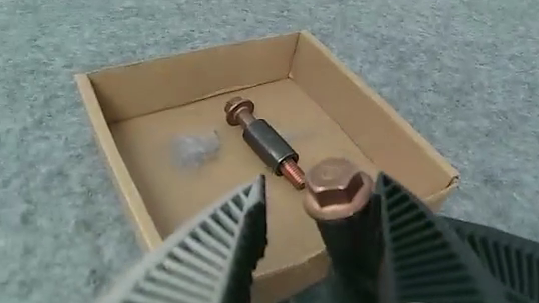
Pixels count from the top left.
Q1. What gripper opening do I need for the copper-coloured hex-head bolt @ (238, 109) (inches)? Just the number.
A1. 0.6

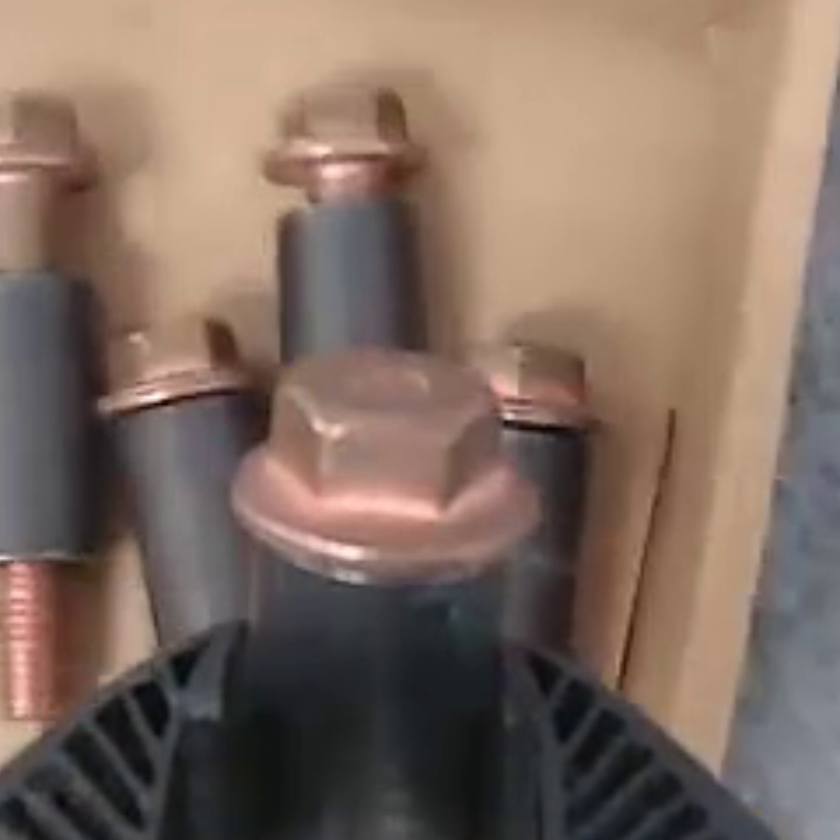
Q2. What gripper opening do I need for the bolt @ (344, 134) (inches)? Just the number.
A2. 0.8

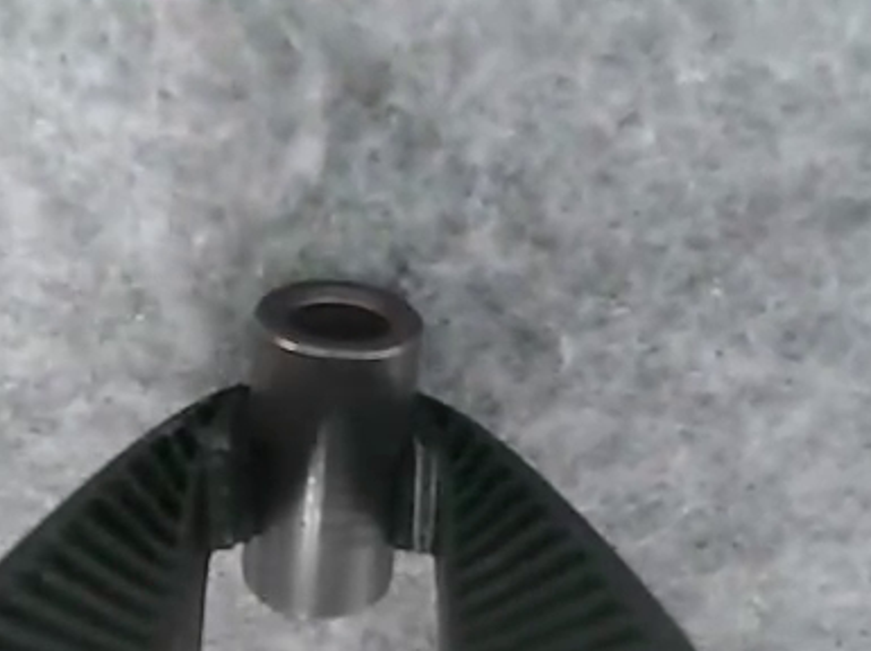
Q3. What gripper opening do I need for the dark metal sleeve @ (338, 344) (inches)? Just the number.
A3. 0.7

